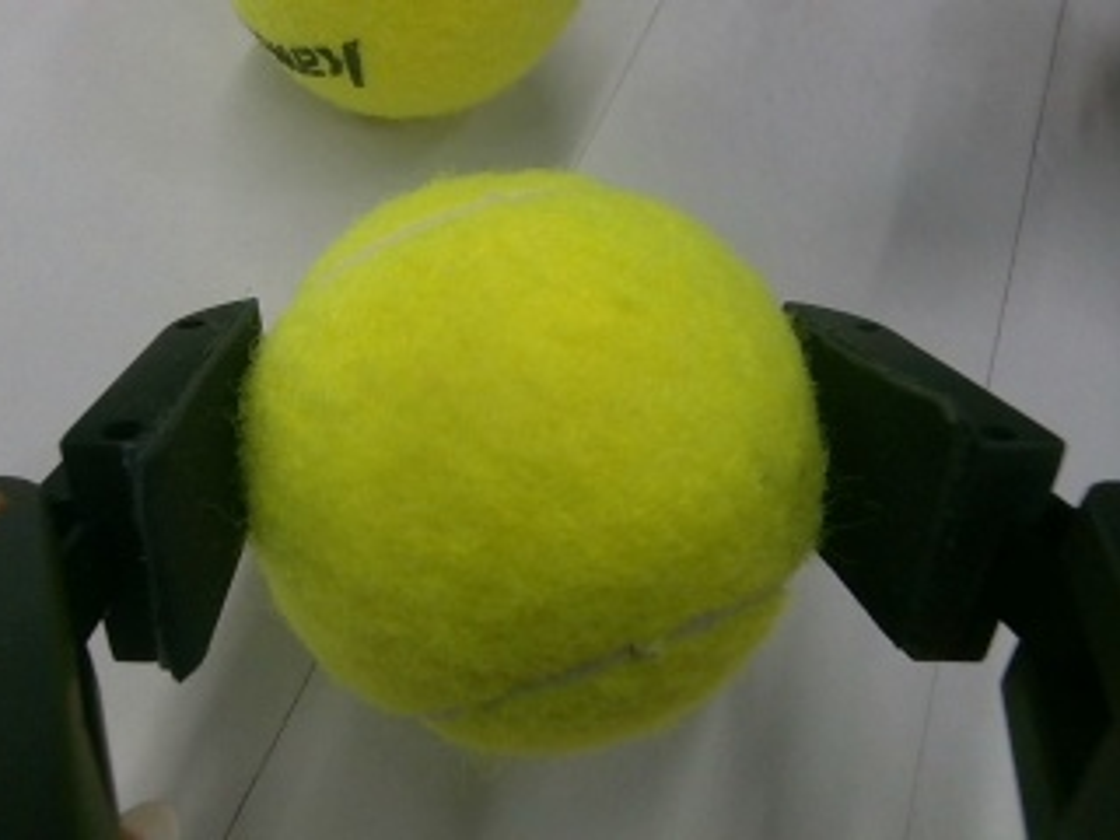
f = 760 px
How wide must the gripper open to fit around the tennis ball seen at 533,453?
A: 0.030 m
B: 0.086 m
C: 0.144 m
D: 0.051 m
D: 0.051 m

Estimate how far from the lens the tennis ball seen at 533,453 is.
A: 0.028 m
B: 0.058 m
B: 0.058 m

